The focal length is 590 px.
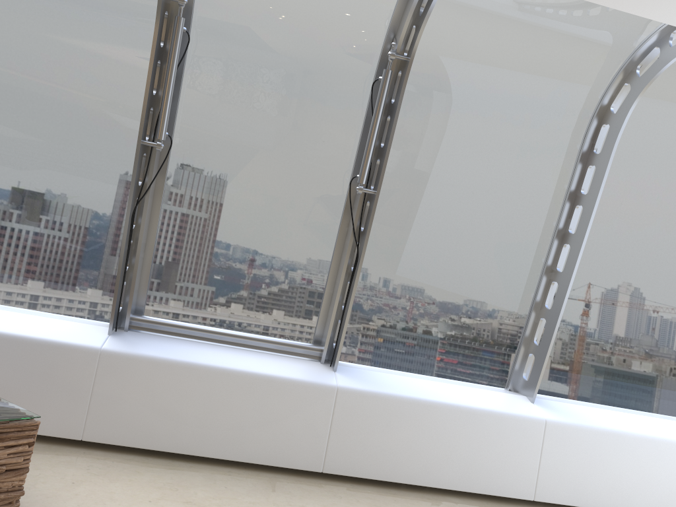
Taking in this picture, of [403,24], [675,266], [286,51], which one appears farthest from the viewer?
[675,266]

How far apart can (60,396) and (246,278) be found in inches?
55.5

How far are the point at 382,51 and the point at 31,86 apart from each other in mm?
2288

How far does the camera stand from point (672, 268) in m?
4.61

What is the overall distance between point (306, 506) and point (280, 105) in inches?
100.0

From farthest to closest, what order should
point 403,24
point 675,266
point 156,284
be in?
point 675,266 → point 156,284 → point 403,24

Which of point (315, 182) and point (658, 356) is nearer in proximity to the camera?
point (315, 182)

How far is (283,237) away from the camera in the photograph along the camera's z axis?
165 inches

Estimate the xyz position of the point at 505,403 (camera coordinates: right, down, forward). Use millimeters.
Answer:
(1225, 1095, 4286)

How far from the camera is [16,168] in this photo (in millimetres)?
3874

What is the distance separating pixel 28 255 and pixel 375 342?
2.54 metres

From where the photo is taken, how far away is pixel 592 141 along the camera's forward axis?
426 centimetres

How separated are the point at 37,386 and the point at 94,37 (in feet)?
7.30

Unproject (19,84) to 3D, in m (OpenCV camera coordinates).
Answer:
(-2.04, -1.09, 3.75)

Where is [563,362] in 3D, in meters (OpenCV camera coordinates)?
(1.81, 0.87, 4.69)

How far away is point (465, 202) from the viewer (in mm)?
4286

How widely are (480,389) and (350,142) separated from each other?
2.08 m

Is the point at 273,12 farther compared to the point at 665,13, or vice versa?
the point at 273,12

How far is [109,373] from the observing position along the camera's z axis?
3684 millimetres

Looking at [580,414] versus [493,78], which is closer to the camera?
[493,78]

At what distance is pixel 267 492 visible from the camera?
137 inches

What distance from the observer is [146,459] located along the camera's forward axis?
12.0 ft

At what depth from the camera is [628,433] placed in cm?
430
